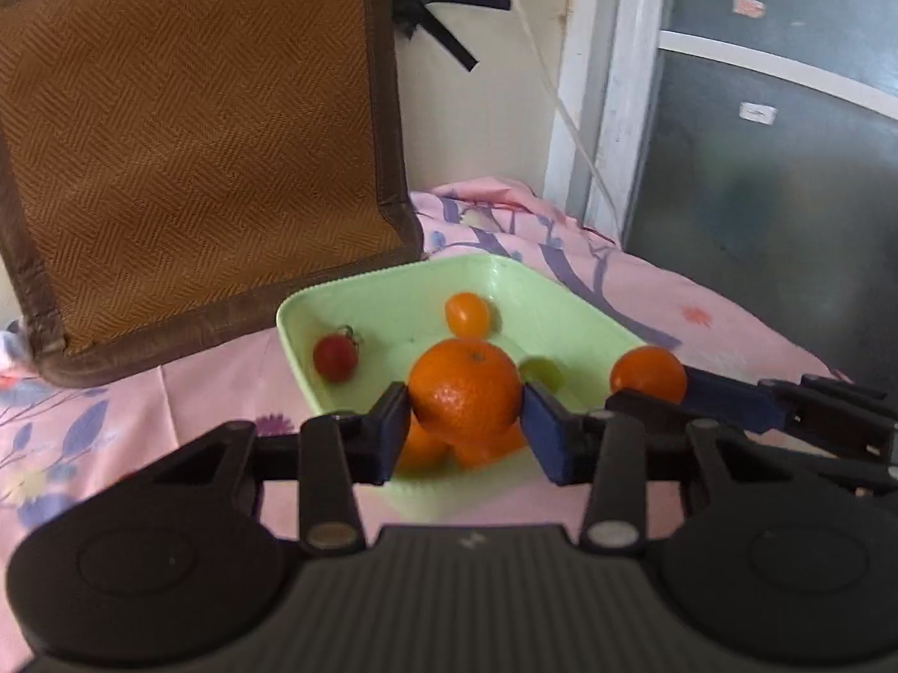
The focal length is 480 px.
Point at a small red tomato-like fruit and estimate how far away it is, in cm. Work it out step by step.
Location: (334, 357)
Endpoints: (330, 334), (342, 382)
Span in the image = √((342 - 330)² + (382 - 334)²) = 49 px
Physical span ≈ 3.0 cm
Depth = focal length · physical span / span in the image = 480 · 3.0 / 49 = 29.4 cm
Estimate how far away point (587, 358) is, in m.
0.280
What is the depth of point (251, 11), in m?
0.298
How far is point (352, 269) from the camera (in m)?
0.402
